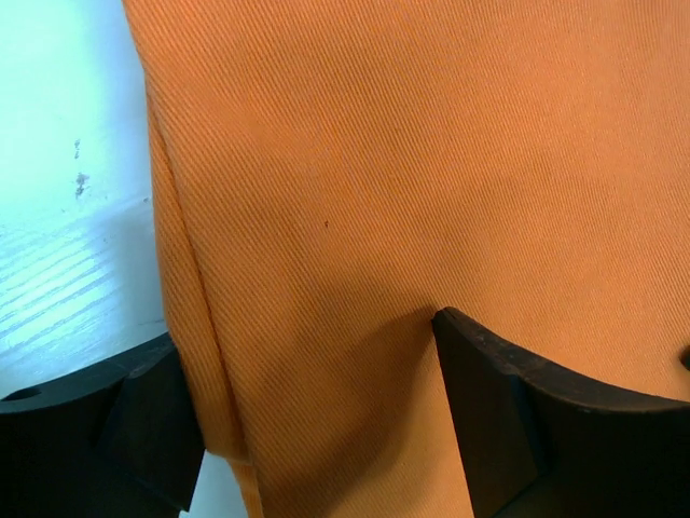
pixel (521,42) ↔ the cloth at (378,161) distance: 7.0cm.
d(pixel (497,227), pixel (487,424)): 7.3cm.
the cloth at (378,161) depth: 12.7cm.
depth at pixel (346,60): 12.2cm.
